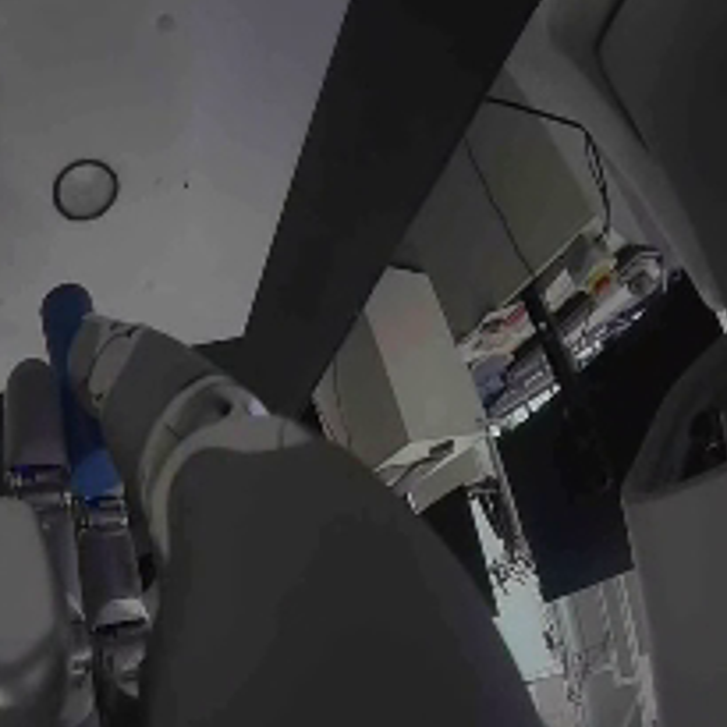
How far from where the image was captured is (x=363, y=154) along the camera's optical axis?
20.9 cm

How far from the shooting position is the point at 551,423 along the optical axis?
3.661ft

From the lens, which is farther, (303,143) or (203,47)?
(303,143)

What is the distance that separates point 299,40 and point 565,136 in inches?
38.60

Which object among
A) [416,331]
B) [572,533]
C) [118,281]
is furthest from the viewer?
[416,331]

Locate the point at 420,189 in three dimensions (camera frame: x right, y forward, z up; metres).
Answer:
(0.030, 0.246, 0.069)

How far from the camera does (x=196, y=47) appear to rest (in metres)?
0.132

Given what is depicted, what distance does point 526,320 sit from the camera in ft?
3.933

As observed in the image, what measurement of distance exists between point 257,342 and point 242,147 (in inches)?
5.00

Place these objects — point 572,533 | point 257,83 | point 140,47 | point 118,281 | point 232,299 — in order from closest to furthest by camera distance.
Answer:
1. point 140,47
2. point 257,83
3. point 118,281
4. point 232,299
5. point 572,533

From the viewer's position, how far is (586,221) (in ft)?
3.118

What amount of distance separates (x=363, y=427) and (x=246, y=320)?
1.301 meters

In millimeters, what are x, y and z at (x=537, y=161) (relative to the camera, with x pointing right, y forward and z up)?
(375, 1022, 348)

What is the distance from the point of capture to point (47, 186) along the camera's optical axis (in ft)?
0.430

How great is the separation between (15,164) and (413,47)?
14.0cm

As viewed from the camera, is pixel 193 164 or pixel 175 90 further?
pixel 193 164

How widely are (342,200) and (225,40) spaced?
9.6 cm

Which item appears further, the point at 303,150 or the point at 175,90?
the point at 303,150

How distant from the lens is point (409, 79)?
7.42 inches

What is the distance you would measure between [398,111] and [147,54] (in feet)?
0.348

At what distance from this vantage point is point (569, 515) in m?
1.054

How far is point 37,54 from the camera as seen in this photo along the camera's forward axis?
10.1cm

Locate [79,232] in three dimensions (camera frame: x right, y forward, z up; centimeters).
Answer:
(-9.6, 15.2, 4.3)
